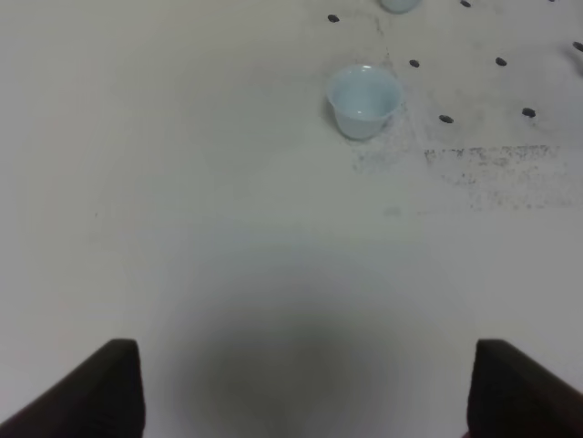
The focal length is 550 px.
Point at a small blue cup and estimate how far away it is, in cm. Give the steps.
Position in the image: (363, 93)
Edge pixels: (353, 65), (379, 132)
Size in the image = √((379 - 353)² + (132 - 65)²) = 72 px
Actual size ≈ 5.6 cm
Depth = focal length · actual size / size in the image = 550 · 5.6 / 72 = 42.8 cm
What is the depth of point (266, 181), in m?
0.425
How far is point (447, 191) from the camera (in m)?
0.422
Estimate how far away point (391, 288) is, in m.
0.377
